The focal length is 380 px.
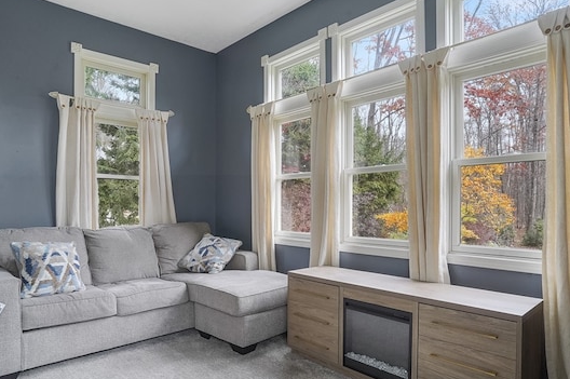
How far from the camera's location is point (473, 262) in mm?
2424

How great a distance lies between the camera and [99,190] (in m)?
3.79

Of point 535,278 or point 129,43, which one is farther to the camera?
point 129,43

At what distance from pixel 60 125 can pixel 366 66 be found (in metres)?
2.79

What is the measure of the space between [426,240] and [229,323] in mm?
1571

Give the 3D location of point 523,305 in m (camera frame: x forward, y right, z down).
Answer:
(1.94, 1.22, 0.59)

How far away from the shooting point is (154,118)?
159 inches

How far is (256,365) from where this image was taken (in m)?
2.60

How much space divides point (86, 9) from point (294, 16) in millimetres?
1999

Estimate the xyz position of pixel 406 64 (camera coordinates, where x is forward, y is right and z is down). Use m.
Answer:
(2.71, 0.86, -0.89)

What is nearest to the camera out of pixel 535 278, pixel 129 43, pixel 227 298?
pixel 535 278

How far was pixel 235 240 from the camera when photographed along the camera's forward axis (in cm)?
406

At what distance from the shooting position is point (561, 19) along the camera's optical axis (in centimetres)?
205

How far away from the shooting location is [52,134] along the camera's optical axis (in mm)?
3452

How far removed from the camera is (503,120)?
8.02 feet

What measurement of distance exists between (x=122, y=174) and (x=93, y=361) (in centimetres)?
196

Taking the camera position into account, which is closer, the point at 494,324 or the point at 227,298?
the point at 494,324

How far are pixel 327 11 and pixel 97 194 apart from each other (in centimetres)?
278

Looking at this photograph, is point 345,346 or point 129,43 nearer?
point 345,346

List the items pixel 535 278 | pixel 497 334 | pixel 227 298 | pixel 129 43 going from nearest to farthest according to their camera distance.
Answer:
pixel 497 334 < pixel 535 278 < pixel 227 298 < pixel 129 43

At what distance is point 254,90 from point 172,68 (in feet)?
3.32

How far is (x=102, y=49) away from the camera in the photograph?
12.4 ft

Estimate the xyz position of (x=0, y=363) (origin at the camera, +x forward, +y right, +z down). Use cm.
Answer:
(224, -176, 108)
